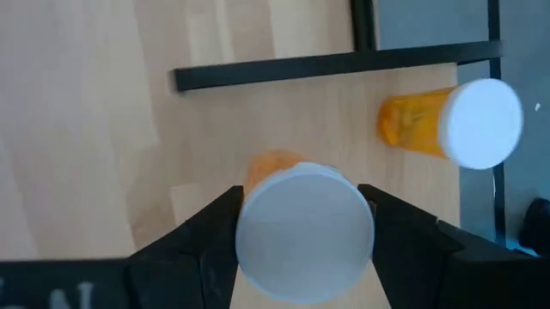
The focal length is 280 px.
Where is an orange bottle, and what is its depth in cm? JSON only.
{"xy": [302, 231], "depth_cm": 8.4}
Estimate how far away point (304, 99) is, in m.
0.182
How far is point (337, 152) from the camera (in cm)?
19.3
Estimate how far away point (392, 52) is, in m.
0.159
